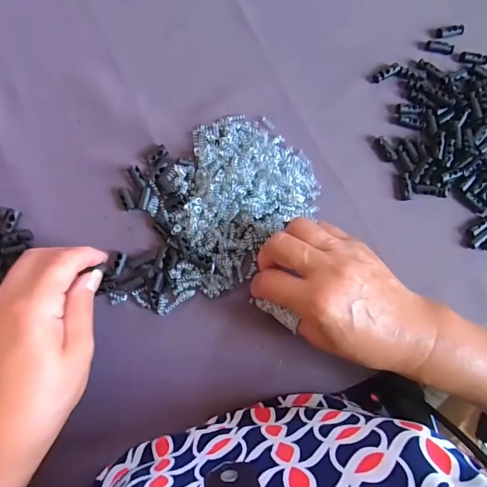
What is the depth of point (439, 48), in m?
0.360
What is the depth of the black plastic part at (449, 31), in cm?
36.6
